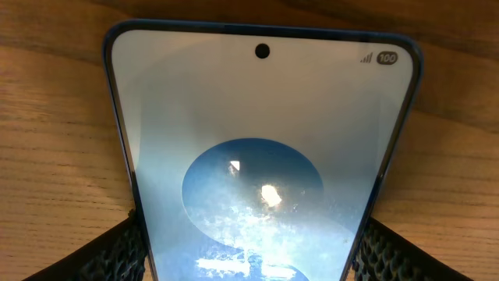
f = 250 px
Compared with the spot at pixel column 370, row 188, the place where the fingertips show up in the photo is lower.
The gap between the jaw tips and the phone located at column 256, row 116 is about 48 millimeters.
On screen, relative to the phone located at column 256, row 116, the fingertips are lower.
